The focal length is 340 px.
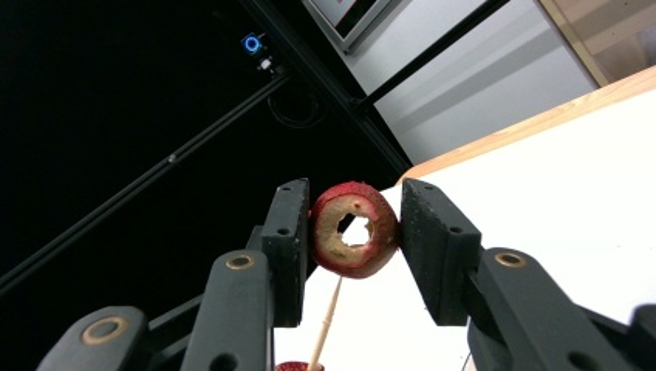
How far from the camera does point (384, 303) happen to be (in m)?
0.31

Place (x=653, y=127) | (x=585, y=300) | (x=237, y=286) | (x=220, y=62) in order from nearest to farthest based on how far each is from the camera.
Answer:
(x=237, y=286), (x=585, y=300), (x=653, y=127), (x=220, y=62)

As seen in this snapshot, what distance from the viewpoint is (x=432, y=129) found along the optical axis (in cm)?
163.2

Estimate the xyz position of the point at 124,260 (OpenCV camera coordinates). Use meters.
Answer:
(-0.661, 0.246, 1.089)

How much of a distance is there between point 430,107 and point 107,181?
1349 mm

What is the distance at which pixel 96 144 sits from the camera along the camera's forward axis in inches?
43.76

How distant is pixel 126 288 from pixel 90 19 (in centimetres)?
94.6

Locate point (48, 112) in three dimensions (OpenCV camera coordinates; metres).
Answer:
(-0.892, -0.234, 1.067)

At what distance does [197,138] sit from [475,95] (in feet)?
3.77

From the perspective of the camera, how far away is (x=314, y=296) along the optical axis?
0.44 m

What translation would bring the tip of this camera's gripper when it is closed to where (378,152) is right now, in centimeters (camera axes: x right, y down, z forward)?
(21.9, -15.4, 140.1)

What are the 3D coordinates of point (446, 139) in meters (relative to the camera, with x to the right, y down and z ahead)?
(0.573, -0.218, 1.618)

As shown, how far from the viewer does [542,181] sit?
28.4 cm

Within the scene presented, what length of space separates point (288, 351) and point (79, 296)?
974 millimetres

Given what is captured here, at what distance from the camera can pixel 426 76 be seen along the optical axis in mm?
1507

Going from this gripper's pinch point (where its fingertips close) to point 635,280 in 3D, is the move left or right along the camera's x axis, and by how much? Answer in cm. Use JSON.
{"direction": "right", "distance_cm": 14.5}

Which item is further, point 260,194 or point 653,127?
point 260,194

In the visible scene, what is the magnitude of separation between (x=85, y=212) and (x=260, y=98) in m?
0.77

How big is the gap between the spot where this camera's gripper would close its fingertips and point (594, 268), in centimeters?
16.6

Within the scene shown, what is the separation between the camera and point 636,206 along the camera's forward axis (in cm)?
20.0

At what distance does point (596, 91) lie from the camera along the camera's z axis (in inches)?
14.67

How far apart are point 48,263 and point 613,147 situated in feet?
4.24

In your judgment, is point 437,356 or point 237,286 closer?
point 237,286

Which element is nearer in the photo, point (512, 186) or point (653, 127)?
point (653, 127)

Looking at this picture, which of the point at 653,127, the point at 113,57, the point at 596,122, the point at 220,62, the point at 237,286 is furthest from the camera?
the point at 220,62

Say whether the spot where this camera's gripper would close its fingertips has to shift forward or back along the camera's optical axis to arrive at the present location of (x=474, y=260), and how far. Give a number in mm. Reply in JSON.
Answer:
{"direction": "back", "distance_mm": 41}

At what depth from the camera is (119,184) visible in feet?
3.67
